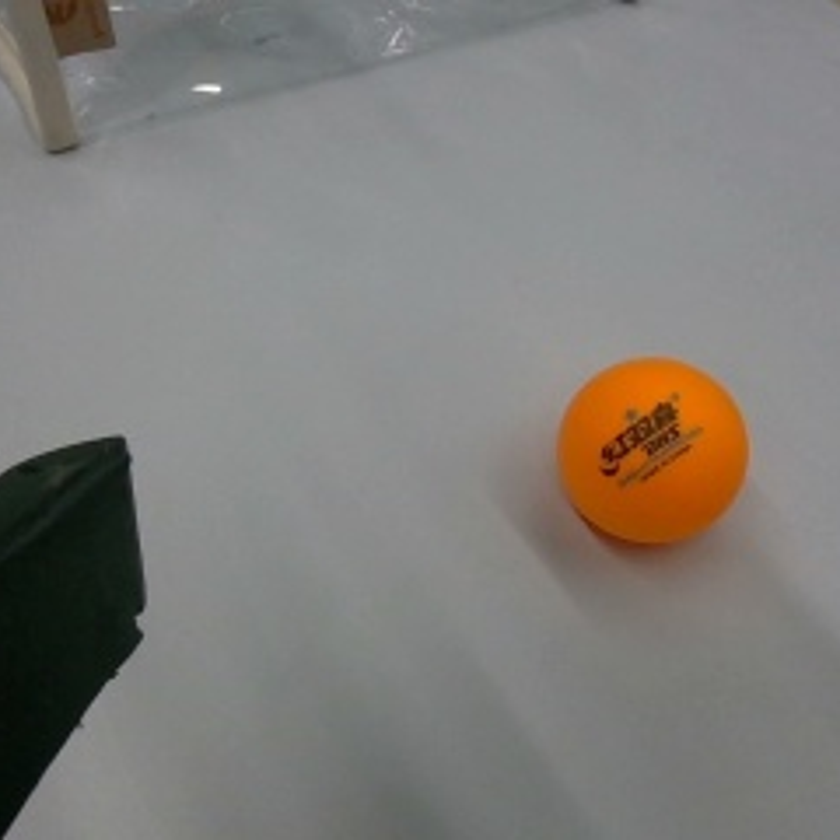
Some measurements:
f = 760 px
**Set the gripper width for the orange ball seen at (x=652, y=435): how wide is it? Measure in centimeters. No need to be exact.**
Approximately 4 cm

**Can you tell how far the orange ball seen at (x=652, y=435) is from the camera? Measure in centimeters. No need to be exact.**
Approximately 15 cm

